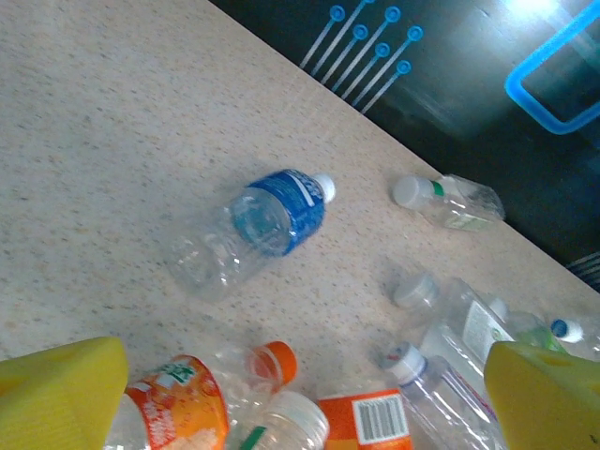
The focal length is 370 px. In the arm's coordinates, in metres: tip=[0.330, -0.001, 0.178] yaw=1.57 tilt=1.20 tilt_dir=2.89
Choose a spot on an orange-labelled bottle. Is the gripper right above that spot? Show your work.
Orange-labelled bottle: at (179, 404)
Spot straight below the gripper: (175, 418)
Error right in the image ≈ 0.001 m
Error up in the image ≈ 0.006 m
Image right, in the arm's axes = (cos(yaw), sin(yaw)) = (cos(1.57), sin(1.57)) = (0.001, 1.000)
Image up, in the arm's axes = (-sin(yaw), cos(yaw)) = (-1.000, 0.001)
Move = error right × image right + error up × image up = 0.001 × (0.001, 1.000) + 0.006 × (-1.000, 0.001) = (-0.006, 0.001) m
Target = tip + move = (0.330, -0.001) + (-0.006, 0.001) = (0.324, 0.000) m
Distance to move = √((-0.006)² + 0.001²) = 0.006 m
Lined up (within 0.02 m)? 0.006 < 0.02, so yes
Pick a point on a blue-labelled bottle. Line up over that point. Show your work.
Blue-labelled bottle: at (277, 211)
Spot straight below the gripper: (175, 418)
Error right in the image ≈ 0.041 m
Error up in the image ≈ 0.135 m
Image right, in the arm's axes = (cos(yaw), sin(yaw)) = (cos(1.57), sin(1.57)) = (0.001, 1.000)
Image up, in the arm's axes = (-sin(yaw), cos(yaw)) = (-1.000, 0.001)
Move = error right × image right + error up × image up = 0.041 × (0.001, 1.000) + 0.135 × (-1.000, 0.001) = (-0.135, 0.041) m
Target = tip + move = (0.330, -0.001) + (-0.135, 0.041) = (0.195, 0.040) m
Distance to move = √((-0.135)² + 0.041²) = 0.141 m
Lined up already (within 0.02 m)? 0.141 ≥ 0.02, so no
